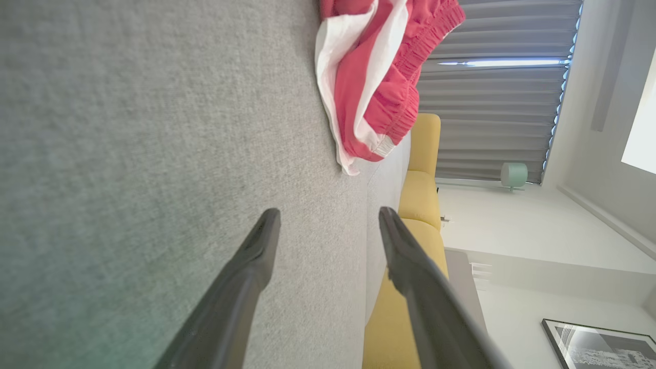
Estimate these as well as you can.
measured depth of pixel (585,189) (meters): 2.5
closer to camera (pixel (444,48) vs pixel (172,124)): pixel (172,124)
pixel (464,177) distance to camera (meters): 3.4
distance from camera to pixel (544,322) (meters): 1.5
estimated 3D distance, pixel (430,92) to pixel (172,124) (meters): 3.7
